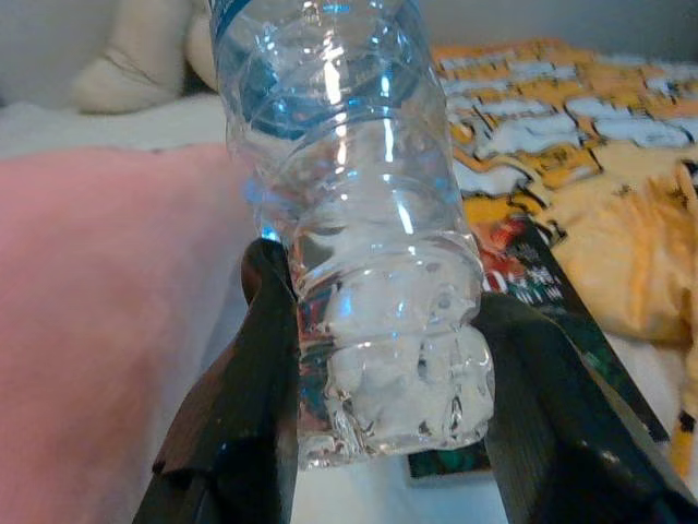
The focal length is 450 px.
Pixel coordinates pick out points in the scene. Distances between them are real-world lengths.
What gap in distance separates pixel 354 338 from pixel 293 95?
0.207 feet

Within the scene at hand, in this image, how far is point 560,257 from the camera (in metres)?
0.345

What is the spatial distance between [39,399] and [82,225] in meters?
0.109

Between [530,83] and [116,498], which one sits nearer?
[116,498]

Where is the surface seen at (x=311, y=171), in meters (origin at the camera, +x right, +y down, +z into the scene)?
(-0.010, -0.022, 0.105)

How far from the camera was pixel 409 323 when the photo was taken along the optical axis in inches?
3.23

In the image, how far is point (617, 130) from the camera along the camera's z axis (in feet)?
2.073

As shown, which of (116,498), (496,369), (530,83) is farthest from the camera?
(530,83)

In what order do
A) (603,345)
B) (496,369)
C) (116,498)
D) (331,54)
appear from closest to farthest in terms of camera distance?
(496,369), (331,54), (116,498), (603,345)

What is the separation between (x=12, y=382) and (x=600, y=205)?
0.431 metres

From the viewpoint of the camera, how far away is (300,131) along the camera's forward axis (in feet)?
0.354

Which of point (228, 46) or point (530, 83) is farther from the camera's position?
point (530, 83)

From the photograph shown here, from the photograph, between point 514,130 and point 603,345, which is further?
point 514,130

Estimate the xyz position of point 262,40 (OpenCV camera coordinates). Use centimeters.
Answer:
(-2.3, -5.6, 11.0)

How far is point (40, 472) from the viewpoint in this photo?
6.09 inches

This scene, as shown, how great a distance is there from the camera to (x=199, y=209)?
0.998 ft

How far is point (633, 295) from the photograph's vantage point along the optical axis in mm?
302

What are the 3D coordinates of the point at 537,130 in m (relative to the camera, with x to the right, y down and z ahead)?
(0.275, -0.200, 0.656)

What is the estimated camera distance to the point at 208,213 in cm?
31.1

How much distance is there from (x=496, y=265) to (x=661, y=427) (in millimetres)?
149

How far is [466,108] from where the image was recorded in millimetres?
771

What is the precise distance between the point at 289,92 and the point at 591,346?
0.840 feet

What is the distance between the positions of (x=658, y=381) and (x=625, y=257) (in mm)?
98
